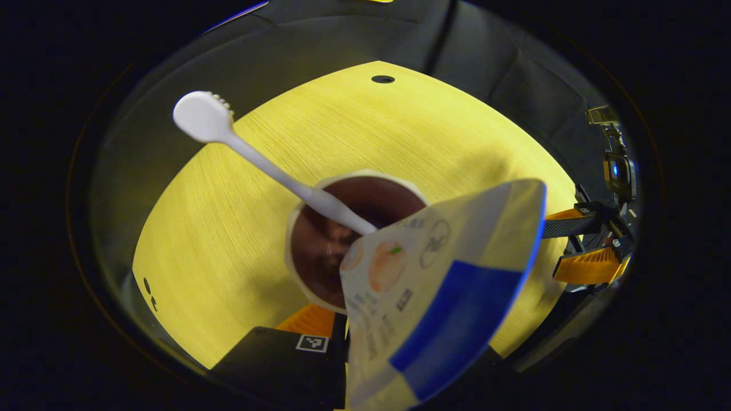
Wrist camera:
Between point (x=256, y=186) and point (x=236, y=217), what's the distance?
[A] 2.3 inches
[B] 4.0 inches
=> [A] 2.3 inches
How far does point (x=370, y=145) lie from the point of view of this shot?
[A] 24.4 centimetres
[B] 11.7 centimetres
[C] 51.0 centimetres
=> [A] 24.4 centimetres
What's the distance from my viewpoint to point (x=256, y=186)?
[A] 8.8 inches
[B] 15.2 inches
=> [A] 8.8 inches
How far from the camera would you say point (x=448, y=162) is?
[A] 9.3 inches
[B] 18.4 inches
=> [A] 9.3 inches
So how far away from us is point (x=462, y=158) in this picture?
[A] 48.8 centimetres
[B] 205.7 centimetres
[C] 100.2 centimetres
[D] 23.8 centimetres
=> [D] 23.8 centimetres
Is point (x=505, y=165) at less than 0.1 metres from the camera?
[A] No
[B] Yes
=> [A] No
